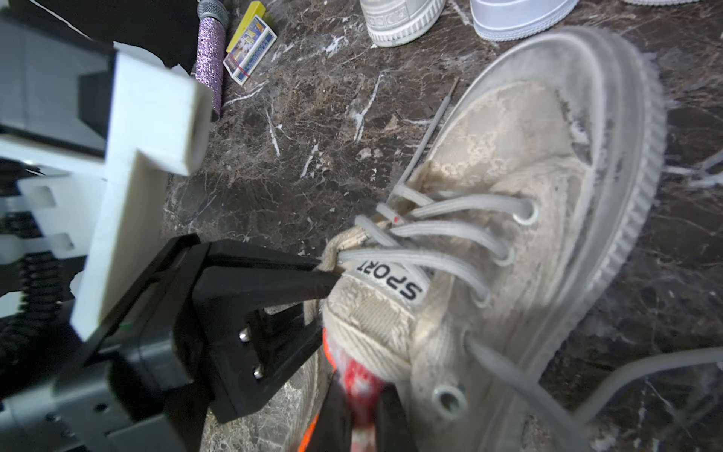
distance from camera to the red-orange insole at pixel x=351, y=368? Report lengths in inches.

Around 3 inches.

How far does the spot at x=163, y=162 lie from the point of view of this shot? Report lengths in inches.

Around 3 inches.

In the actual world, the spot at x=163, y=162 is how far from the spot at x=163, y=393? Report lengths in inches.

Around 3 inches.

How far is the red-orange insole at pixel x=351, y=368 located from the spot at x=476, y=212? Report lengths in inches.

Around 3 inches.

